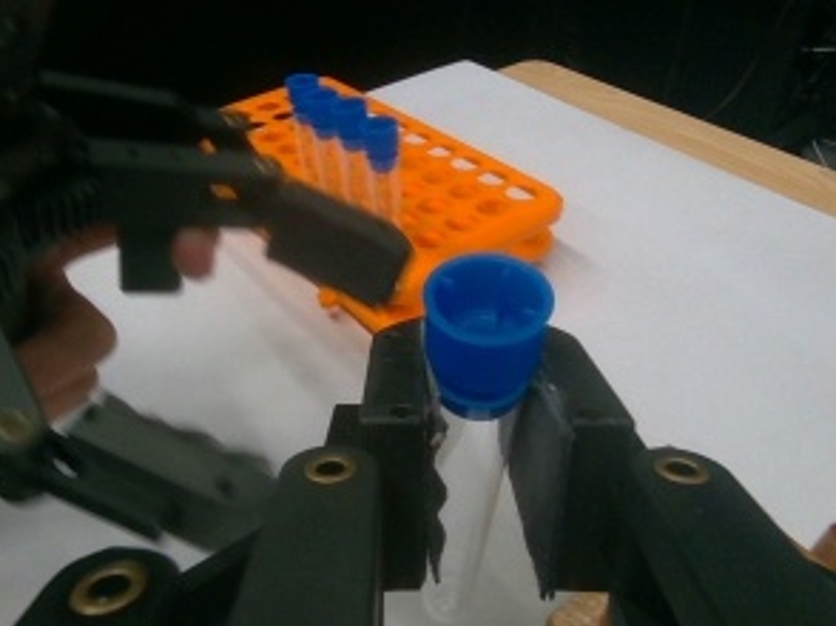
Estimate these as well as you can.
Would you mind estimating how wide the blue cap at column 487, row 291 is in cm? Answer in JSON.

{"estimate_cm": 1.3}

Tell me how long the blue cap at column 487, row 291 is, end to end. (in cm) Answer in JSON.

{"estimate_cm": 2.0}

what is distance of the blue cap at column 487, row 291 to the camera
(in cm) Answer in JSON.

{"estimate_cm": 7.2}

